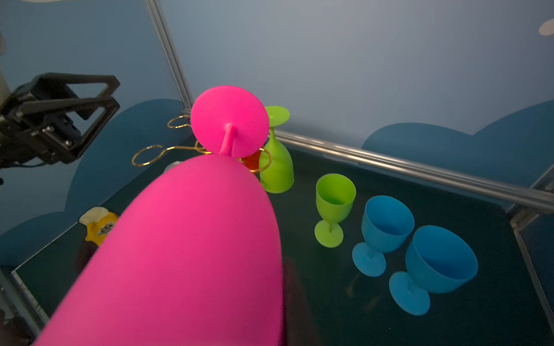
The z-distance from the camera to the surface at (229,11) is 0.573 meters.
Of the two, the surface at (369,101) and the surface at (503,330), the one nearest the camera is the surface at (503,330).
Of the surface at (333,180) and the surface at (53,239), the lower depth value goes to the surface at (333,180).
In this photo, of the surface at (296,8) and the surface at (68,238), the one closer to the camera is the surface at (296,8).
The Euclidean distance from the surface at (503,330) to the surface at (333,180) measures 0.382 meters.
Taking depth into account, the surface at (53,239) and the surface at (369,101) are 0.995 meters apart.
